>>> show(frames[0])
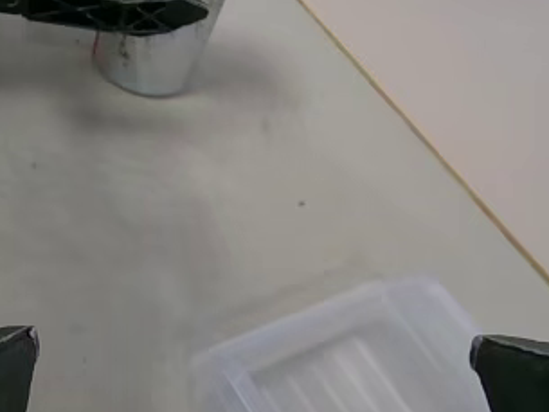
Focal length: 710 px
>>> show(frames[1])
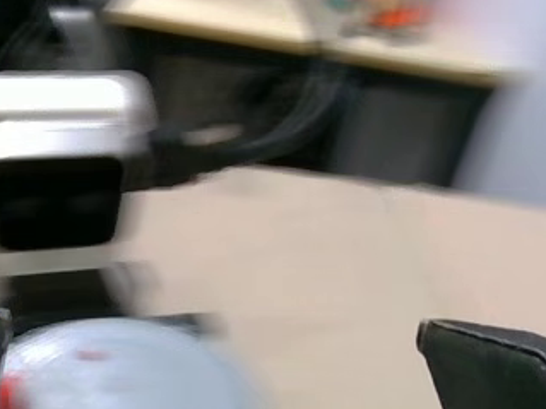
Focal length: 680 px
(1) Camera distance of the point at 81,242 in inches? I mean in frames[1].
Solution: 7.4 inches
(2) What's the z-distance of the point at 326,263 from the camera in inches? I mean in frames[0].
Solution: 12.5 inches
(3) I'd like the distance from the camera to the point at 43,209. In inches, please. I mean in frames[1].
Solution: 6.9 inches
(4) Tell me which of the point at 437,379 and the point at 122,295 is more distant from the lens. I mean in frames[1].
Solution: The point at 122,295
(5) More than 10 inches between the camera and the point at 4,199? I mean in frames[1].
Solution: No
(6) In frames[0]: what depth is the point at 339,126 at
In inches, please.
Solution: 15.3 inches
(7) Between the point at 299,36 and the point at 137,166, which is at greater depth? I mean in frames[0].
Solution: The point at 299,36
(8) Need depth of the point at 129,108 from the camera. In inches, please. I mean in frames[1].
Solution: 7.1 inches
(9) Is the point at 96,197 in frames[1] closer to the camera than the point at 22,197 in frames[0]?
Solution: Yes
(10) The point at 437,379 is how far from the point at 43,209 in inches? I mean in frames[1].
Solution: 4.5 inches
